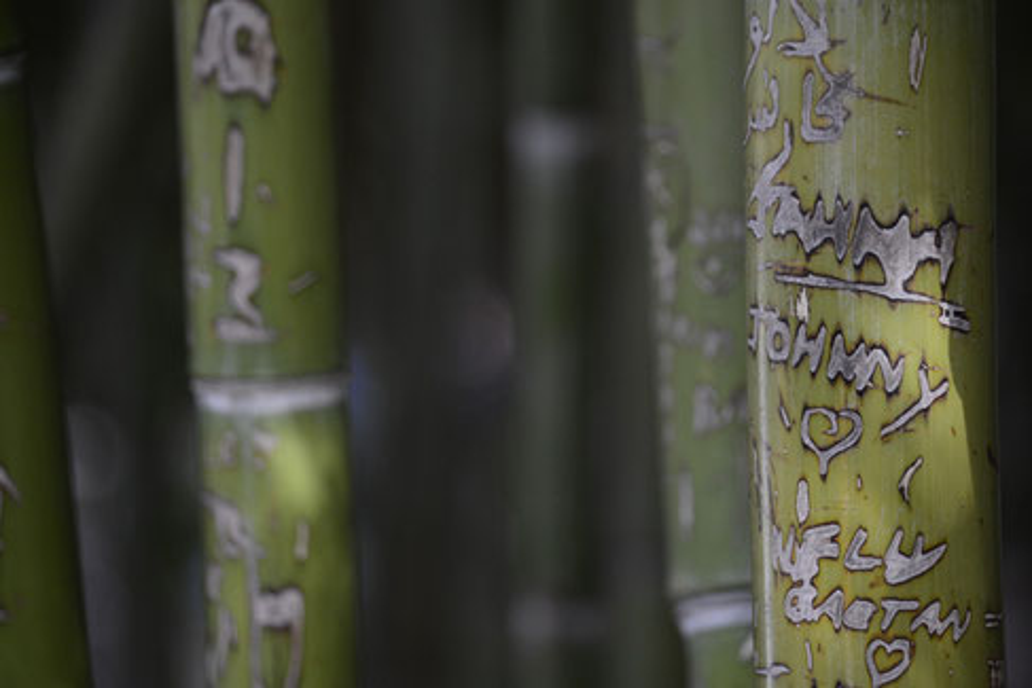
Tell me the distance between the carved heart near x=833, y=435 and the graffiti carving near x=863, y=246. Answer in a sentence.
My estimate is 77 millimetres.
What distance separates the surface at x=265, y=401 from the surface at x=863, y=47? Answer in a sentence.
I get 406 millimetres.
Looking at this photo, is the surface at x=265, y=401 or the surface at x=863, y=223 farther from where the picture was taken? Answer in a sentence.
The surface at x=265, y=401 lies farther out.
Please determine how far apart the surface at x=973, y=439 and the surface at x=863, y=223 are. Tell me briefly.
Best guess: 99 millimetres.
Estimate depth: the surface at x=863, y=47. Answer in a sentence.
I'd estimate 745 millimetres.
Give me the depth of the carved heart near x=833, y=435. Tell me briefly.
Maybe 759 millimetres.
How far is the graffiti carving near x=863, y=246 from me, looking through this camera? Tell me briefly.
Roughly 746 millimetres.
